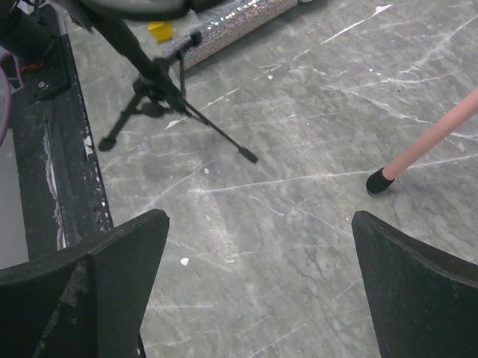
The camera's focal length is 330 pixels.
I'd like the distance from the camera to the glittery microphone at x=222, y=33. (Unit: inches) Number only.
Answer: 16.2
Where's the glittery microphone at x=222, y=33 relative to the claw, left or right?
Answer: left
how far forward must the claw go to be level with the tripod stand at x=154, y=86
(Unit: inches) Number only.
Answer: 7.1
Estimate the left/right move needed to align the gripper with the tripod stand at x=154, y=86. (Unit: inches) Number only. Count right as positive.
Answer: -4.0
